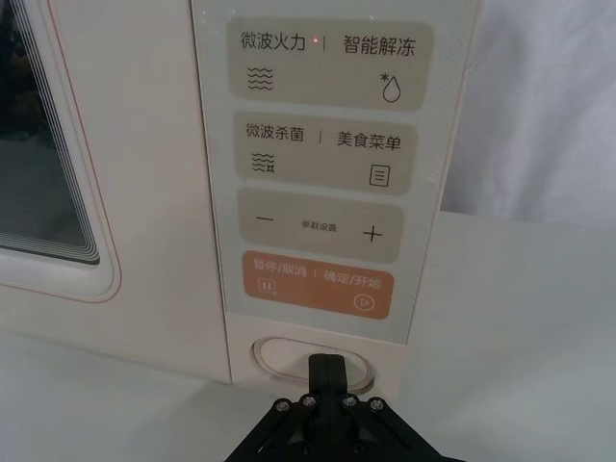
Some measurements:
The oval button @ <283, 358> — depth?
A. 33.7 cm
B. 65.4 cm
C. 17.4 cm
C

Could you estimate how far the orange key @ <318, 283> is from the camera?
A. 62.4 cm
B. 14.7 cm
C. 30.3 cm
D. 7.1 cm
B

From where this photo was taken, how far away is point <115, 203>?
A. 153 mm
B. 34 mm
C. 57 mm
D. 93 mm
A

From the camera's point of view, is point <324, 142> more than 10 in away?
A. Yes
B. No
B

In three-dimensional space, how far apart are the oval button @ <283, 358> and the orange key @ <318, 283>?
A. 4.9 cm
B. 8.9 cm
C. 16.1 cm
A

